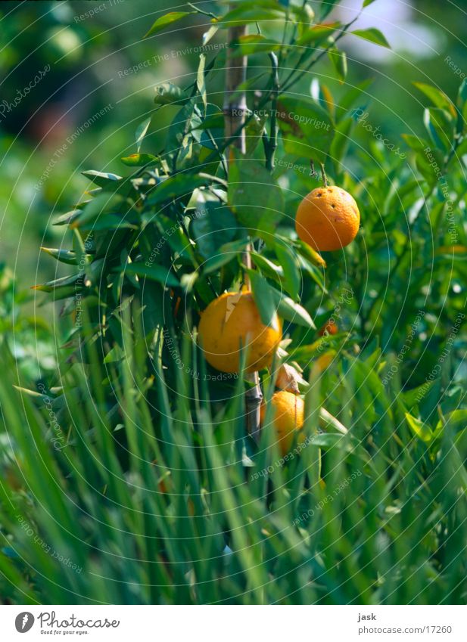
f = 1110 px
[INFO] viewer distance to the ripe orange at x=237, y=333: 95.4 cm
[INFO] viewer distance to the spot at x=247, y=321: 95.7 cm
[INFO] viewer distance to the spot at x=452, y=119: 126.1 cm
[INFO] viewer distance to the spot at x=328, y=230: 102.7 cm
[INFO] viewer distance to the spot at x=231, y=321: 95.8 cm
